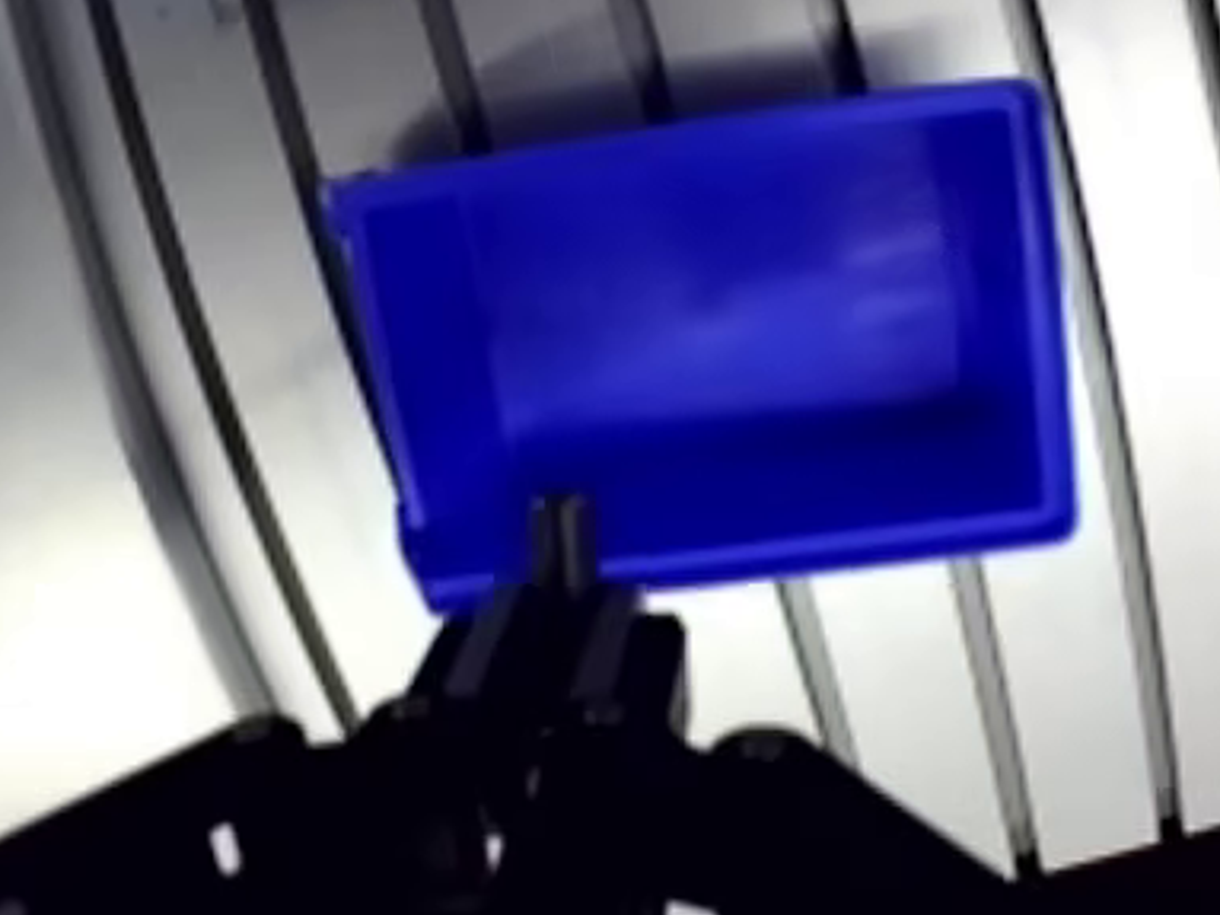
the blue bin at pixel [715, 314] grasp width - 10.1 cm.
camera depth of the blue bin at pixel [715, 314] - 32.7 cm.
